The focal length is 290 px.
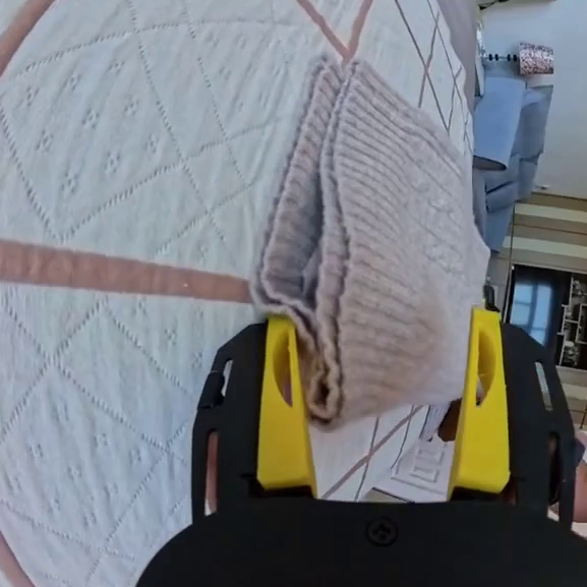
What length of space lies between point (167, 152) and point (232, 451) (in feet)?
0.328

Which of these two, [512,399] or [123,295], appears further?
[123,295]

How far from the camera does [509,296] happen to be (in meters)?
2.668

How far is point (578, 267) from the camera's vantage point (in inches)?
84.99

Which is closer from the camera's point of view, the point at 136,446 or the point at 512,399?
the point at 512,399

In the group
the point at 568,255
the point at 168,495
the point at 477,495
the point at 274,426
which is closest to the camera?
the point at 477,495

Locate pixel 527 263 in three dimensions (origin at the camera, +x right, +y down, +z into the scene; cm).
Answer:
(268.1, -40.1, 255.9)

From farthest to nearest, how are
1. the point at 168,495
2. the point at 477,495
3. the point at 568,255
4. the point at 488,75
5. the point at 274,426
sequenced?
the point at 568,255 → the point at 488,75 → the point at 168,495 → the point at 274,426 → the point at 477,495

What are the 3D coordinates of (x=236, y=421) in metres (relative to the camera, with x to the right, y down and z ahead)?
(-0.018, 0.037, 0.080)

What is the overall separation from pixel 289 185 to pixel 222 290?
0.060 metres

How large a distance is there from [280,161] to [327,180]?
0.026m

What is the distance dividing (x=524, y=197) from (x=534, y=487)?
11.642 ft

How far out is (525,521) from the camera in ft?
0.105

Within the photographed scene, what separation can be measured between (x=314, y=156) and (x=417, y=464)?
227.5cm

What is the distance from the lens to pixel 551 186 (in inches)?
89.48

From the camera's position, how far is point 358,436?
0.847ft

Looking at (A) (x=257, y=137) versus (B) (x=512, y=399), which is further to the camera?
(A) (x=257, y=137)

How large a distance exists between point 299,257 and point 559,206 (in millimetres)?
3946

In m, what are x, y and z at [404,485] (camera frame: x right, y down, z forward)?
(0.763, 1.461, 1.733)

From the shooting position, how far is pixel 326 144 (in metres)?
0.147

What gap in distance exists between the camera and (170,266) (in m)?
0.103

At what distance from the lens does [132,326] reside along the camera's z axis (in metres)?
0.093

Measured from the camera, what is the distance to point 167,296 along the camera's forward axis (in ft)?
0.339
